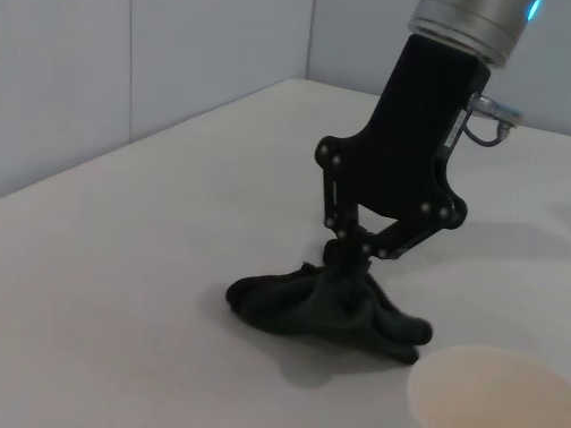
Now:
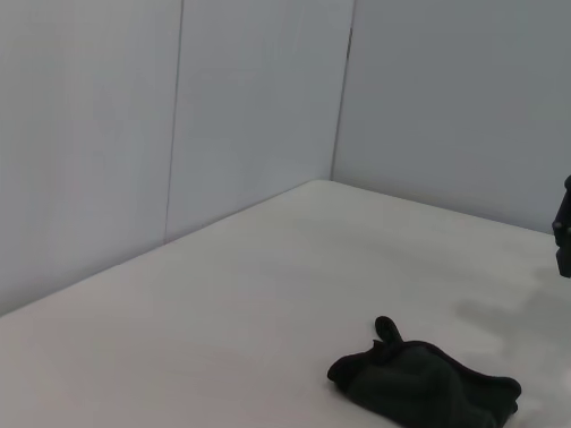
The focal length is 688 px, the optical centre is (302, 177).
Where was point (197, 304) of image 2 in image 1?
[163, 201]
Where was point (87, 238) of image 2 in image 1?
[45, 136]
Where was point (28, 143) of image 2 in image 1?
out of view
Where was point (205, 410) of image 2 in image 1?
[168, 301]
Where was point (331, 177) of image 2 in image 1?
[306, 74]
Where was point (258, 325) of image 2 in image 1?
[226, 220]
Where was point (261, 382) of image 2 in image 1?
[226, 273]
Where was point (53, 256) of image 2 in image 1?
[9, 155]
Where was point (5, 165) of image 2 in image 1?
out of view
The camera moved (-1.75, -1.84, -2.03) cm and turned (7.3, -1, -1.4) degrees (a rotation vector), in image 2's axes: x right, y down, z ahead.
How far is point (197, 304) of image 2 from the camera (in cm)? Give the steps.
In image 1: (163, 201)
Lens distortion: small
Corrected for the turn = (163, 201) rotated by (-7.3, 1, 1.4) degrees = (172, 286)
Parallax in x = 172 - 197 = -25 px
Pixels from centre = 172 - 302 = -130 px
Depth = (focal length · move right - pixels from centre · move ahead) / parallax = (688 · (-1.75) - (-130) · (-2.03)) / (-25) = (-1204 - 263.9) / (-25) = -1467.9 / (-25) = 58.7 cm
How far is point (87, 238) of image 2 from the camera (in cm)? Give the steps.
In image 1: (45, 136)
Lens distortion: small
Corrected for the turn = (45, 136) rotated by (-7.3, 1, 1.4) degrees = (59, 218)
Parallax in x = 59 - 87 = -28 px
Pixels from centre = 59 - 302 = -243 px
Depth = (focal length · move right - pixels from centre · move ahead) / parallax = (688 · (-1.75) - (-243) · (-2.03)) / (-28) = (-1204 - 493.29) / (-28) = -1697.29 / (-28) = 60.6 cm
